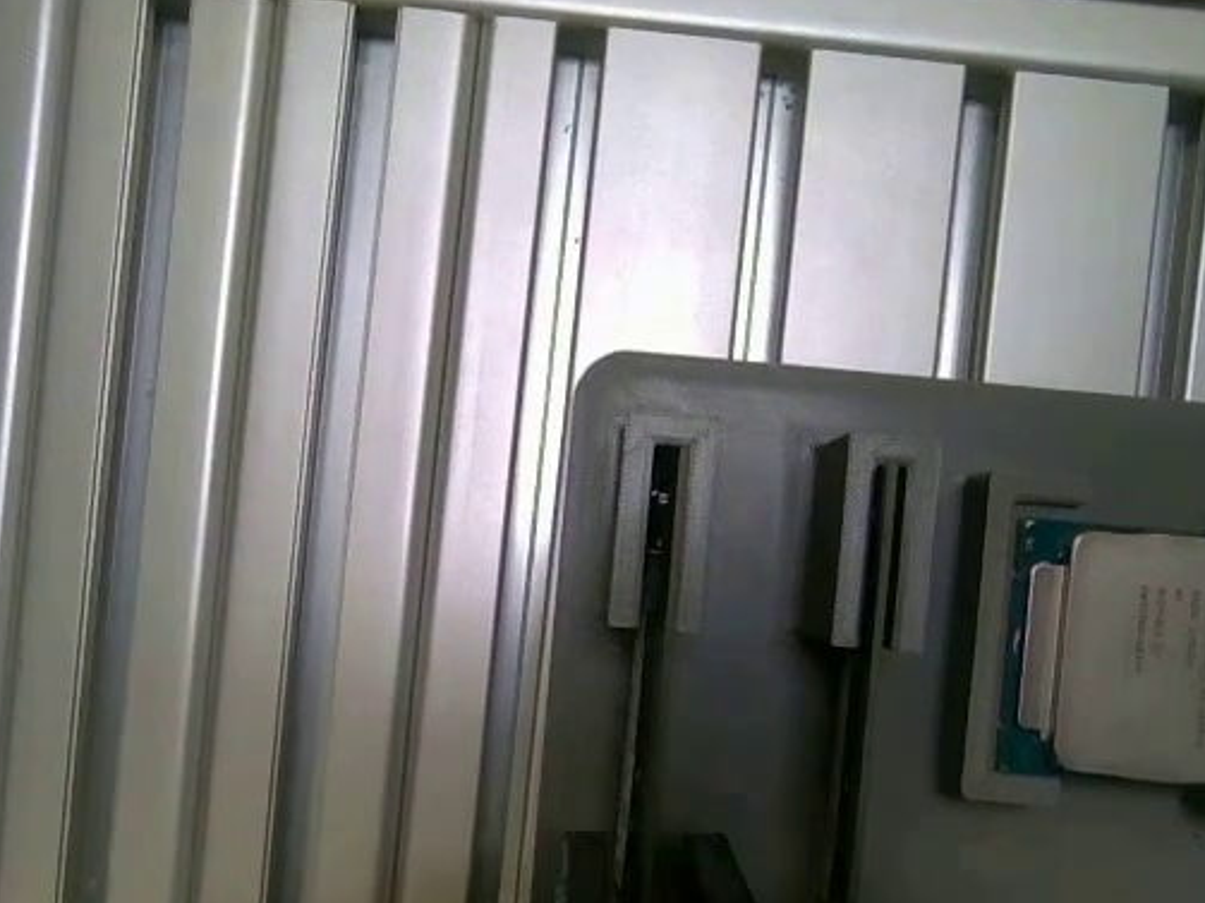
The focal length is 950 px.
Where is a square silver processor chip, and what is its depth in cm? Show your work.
Pixel: (1175, 616)
Edges: (1158, 779), (1181, 538)
Apparent span = √((1181 − 1158)² + (779 − 538)²) = 242 px
Physical span ≈ 4.2 cm
Distance from the camera = focal length × physical span / apparent span = 950 × 4.2 / 242 = 16.5 cm
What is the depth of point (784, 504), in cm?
17.4
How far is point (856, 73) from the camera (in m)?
0.18
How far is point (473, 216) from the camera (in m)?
0.18
